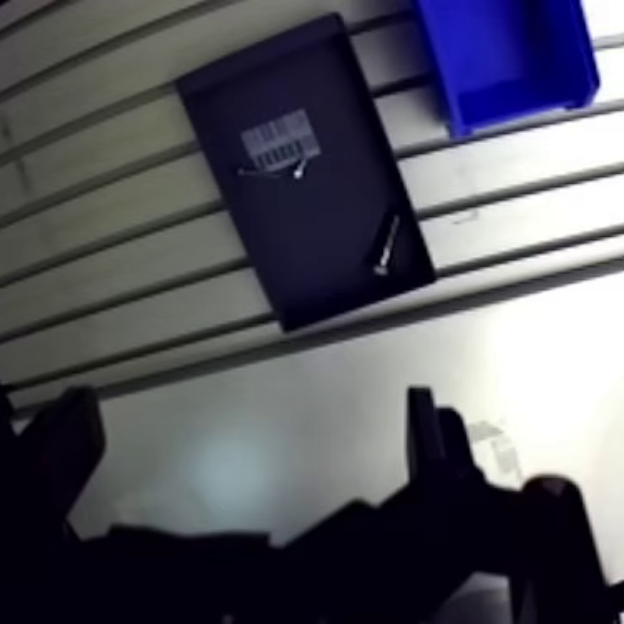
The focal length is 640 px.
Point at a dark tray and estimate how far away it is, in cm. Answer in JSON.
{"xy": [279, 103], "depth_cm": 44.1}
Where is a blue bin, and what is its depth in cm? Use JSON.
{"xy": [511, 48], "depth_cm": 42.5}
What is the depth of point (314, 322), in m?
0.490
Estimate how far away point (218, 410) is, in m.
0.542
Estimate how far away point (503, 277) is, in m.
0.502
